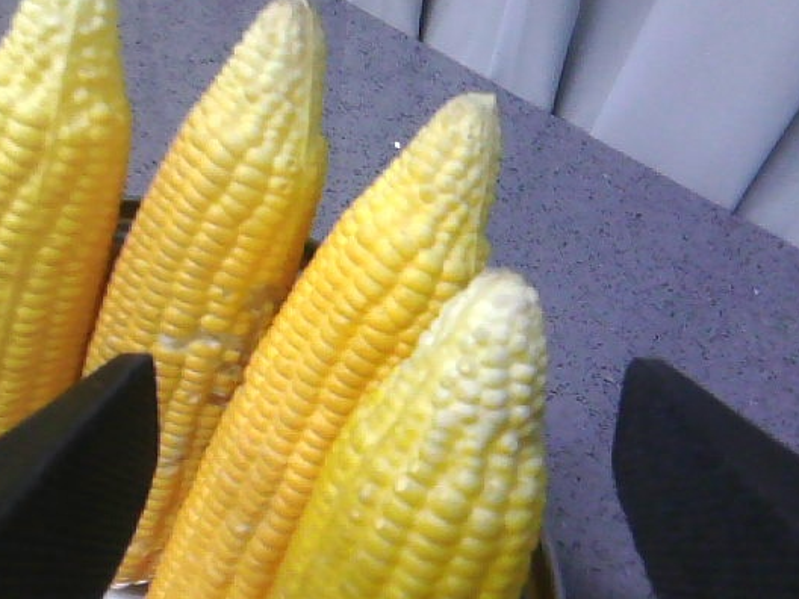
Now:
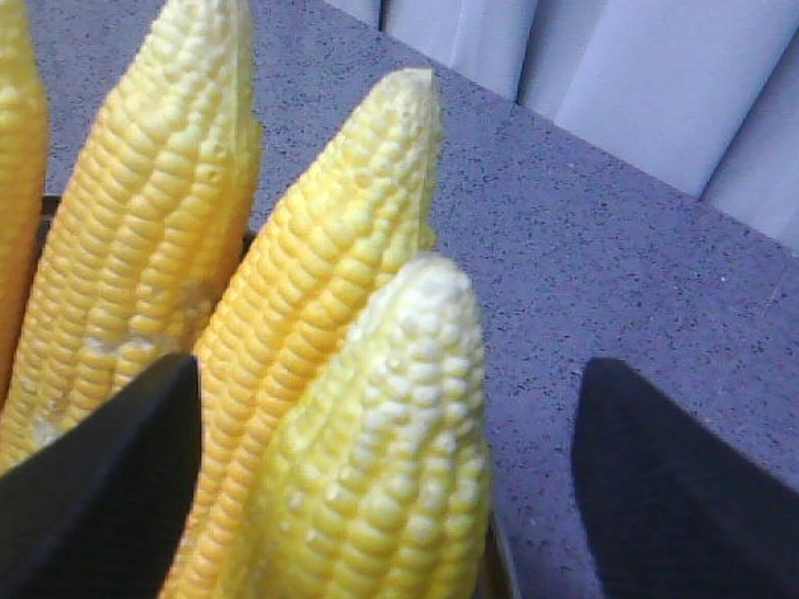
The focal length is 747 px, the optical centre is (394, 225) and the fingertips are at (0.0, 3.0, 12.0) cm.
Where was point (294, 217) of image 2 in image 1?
[361, 228]
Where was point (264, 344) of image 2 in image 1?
[328, 345]
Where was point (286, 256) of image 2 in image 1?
[352, 264]
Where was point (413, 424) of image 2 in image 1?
[481, 424]
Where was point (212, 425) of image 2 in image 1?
[276, 419]
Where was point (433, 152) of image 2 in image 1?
[493, 170]
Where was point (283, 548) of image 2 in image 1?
[353, 535]
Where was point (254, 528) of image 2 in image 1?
[324, 516]
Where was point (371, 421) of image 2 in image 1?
[441, 420]
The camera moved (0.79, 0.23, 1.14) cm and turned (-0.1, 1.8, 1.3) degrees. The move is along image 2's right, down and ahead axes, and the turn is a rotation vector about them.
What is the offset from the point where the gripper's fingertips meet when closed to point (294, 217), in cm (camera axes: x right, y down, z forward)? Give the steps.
Match in image 1: (361, 228)
Lens distortion: small
Corrected for the turn = (361, 228) rotated by (0.1, -1.8, -1.3) degrees = (338, 228)
Shift in x = 338 - 294 = 44 px
Pixels from centre = 338 - 394 = -56 px
Depth = (focal length · move right - pixels from centre · move ahead) / shift = (747 · 0.79 - (-56) · 1.14) / 44 = (590.13 - (-63.84)) / 44 = 653.97 / 44 = 14.9 cm
Right of the camera = (x - centre x) · depth / focal length = (294 - 394) · 14.9 / 747 = -2.0 cm
Down from the camera = (y - centre y) · depth / focal length = (217 - 225) · 14.9 / 747 = -0.2 cm
Offset = (right, down, depth) - fingertips = (-2.0, -0.2, 14.9) - (0.0, 3.0, 12.0) = (-2.0, -3.2, 2.9) cm
Would closing now pinch that exact spot? no
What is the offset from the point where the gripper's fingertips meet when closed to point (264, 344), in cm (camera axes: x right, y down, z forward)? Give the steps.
Match in image 1: (328, 345)
Lens distortion: small
Corrected for the turn = (328, 345) rotated by (0.1, -1.8, -1.3) degrees = (307, 346)
Shift in x = 307 - 264 = 43 px
Pixels from centre = 307 - 394 = -87 px
Depth = (focal length · move right - pixels from centre · move ahead) / shift = (747 · 0.79 - (-87) · 1.14) / 43 = (590.13 - (-99.18)) / 43 = 689.31 / 43 = 16.0 cm
Right of the camera = (x - centre x) · depth / focal length = (264 - 394) · 16.0 / 747 = -2.8 cm
Down from the camera = (y - centre y) · depth / focal length = (344 - 225) · 16.0 / 747 = 2.5 cm
Offset = (right, down, depth) - fingertips = (-2.8, 2.5, 16.0) - (0.0, 3.0, 12.0) = (-2.8, -0.5, 4.0) cm
Would closing now pinch that exact spot? no
